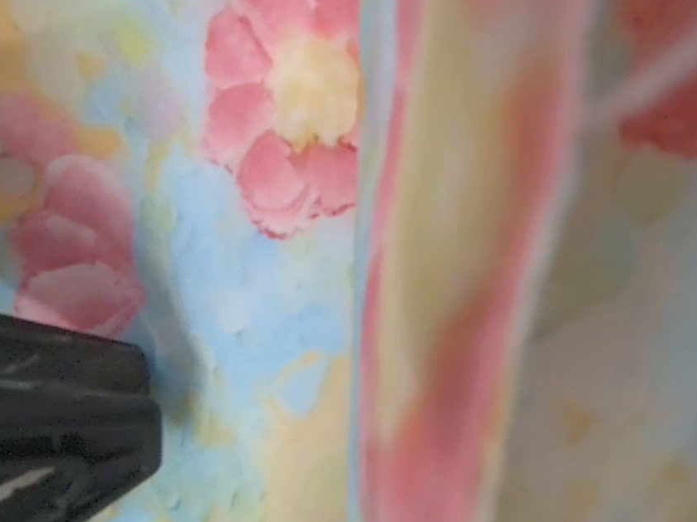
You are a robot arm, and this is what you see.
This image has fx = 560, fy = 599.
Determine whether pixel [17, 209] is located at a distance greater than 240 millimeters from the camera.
No.
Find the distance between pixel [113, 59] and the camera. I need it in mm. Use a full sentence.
Along the camera's viewing axis, pixel [113, 59] is 123 millimeters out.
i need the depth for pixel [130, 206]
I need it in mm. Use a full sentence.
Measured from the camera, pixel [130, 206] is 125 millimeters away.
